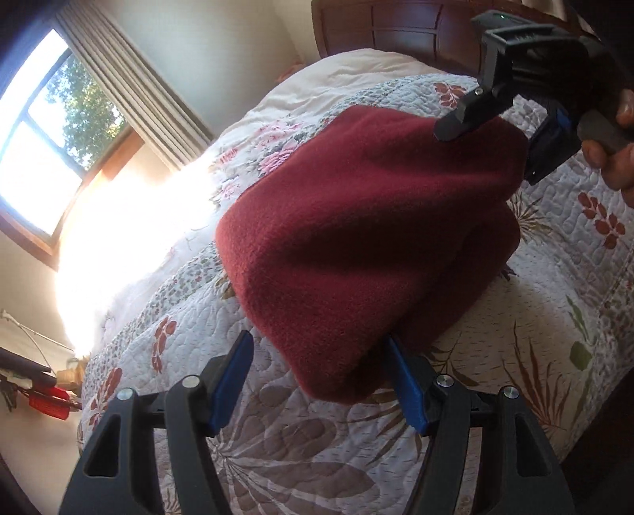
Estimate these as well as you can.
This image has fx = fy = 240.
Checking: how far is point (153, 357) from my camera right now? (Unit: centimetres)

It's 26.5 centimetres away.

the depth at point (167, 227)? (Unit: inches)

About 33.6 inches from the camera.

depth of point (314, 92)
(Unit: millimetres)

It's 760 millimetres away.

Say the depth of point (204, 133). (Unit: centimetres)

The camera is 137.0 centimetres from point (204, 133).

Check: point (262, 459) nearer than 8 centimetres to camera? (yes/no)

No.

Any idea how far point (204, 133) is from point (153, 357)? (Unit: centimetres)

Roughly 163.4 centimetres in a straight line.

